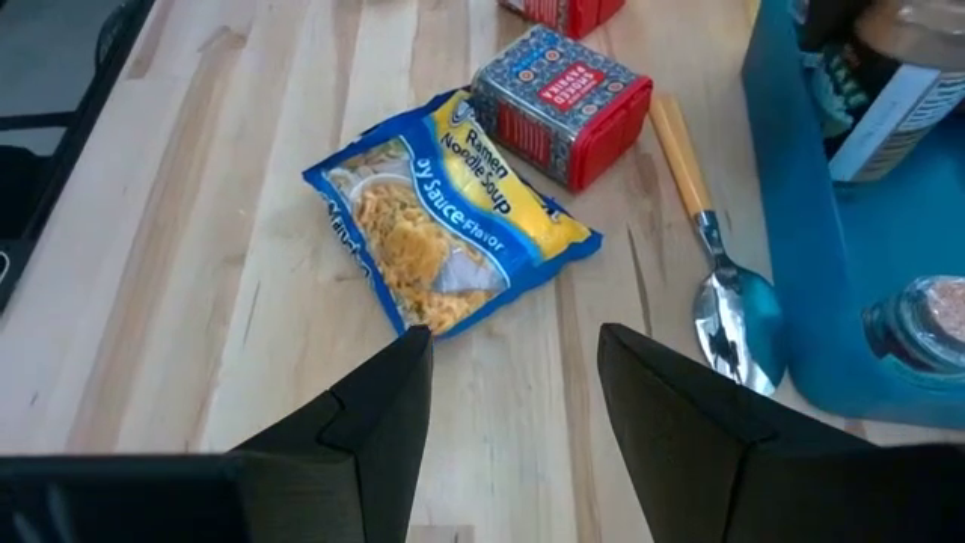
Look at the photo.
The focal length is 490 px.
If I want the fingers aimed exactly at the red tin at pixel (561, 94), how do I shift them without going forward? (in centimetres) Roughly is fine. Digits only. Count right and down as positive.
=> [3, -5]
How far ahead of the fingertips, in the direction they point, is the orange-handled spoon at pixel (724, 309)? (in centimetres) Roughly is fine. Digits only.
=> 12
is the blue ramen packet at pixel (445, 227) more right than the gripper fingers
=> nope
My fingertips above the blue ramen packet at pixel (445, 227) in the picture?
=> nope
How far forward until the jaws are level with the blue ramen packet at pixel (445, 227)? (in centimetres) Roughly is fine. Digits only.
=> 14
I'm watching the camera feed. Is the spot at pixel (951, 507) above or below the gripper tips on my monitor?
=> below
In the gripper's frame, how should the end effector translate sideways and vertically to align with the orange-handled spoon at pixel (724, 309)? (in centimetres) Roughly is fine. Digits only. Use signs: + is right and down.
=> [11, 5]
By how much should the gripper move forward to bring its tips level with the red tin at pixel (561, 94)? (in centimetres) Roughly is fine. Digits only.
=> 19
